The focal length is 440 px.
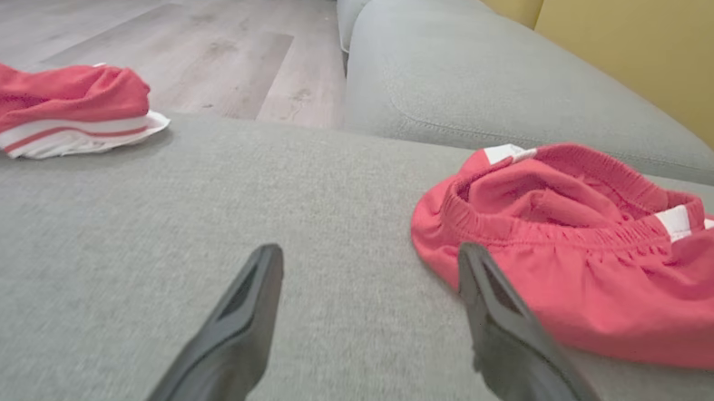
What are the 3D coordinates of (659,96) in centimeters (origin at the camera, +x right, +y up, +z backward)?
(62.0, 21.4, -89.4)

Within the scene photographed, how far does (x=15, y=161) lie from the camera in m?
0.28

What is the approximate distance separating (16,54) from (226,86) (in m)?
0.69

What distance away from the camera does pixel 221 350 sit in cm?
7.5

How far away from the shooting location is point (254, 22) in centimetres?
238.3

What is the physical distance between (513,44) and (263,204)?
2.855 feet

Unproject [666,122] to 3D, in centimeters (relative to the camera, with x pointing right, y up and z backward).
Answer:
(50.2, 12.6, -70.4)

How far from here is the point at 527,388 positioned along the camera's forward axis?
0.227ft

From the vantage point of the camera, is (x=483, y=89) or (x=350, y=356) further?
(x=483, y=89)

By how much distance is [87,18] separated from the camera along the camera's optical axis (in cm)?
196.5

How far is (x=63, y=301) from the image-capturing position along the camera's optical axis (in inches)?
7.47

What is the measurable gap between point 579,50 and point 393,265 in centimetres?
124.6

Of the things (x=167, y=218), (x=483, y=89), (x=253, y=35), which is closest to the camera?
(x=167, y=218)

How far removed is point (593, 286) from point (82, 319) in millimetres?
223

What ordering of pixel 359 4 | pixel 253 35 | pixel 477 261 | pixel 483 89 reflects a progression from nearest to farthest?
pixel 477 261
pixel 483 89
pixel 359 4
pixel 253 35

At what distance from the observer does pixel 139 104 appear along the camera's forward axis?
0.999 feet

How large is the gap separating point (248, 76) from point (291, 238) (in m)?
1.51

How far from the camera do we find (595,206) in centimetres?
24.5

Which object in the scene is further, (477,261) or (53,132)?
(53,132)

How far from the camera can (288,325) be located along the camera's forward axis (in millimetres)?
194

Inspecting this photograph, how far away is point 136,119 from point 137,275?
0.14m

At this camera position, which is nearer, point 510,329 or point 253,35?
point 510,329

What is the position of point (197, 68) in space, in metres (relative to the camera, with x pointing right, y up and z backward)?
(-0.575, 0.476, -1.634)
